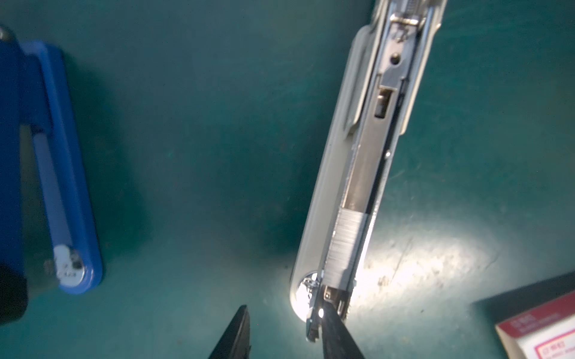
Prompt: Which horizontal direction does the long pale-grey stapler at column 323, row 192 take toward the small blue plastic stapler at column 62, row 186 in this image, right or left?
Response: left

Prompt: Does a forward move of 19 millimetres take the gripper's fingertips past the long pale-grey stapler at column 323, row 192? Write 1 for yes and 0 for no.
Response: 0

